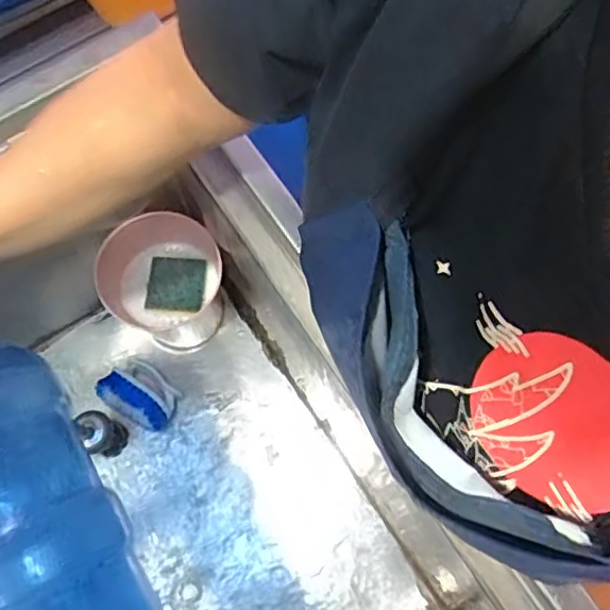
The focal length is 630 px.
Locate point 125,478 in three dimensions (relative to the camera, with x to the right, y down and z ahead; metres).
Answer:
(-0.252, 0.244, 0.882)

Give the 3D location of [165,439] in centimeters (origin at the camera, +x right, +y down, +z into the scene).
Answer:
(-20.0, 19.3, 89.9)

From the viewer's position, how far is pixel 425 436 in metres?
0.299

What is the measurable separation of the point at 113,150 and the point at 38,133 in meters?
0.049

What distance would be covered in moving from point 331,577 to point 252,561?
109 mm

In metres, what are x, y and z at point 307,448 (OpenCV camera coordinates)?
(0.004, 0.207, 0.903)

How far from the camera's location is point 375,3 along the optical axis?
24.6 cm

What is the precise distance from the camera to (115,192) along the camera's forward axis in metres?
0.434

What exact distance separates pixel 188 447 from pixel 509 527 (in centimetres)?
70.3

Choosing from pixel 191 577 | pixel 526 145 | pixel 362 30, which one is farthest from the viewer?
pixel 191 577

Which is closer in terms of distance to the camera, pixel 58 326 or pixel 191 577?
pixel 191 577

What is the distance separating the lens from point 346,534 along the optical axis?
87.0 centimetres

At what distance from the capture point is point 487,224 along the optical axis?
0.255 meters

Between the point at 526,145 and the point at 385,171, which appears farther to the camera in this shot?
the point at 385,171

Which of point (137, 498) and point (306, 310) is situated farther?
point (137, 498)

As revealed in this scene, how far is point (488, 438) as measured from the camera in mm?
297

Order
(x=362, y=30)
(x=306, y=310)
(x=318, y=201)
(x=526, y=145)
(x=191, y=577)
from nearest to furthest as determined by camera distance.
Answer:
(x=526, y=145)
(x=362, y=30)
(x=318, y=201)
(x=306, y=310)
(x=191, y=577)

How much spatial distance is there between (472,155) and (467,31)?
45 mm

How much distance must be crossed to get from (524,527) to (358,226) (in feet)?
0.485

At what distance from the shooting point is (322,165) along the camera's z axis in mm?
315

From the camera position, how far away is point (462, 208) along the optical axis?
10.25 inches

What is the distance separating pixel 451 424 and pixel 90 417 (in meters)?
0.619

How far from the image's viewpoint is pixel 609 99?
195mm
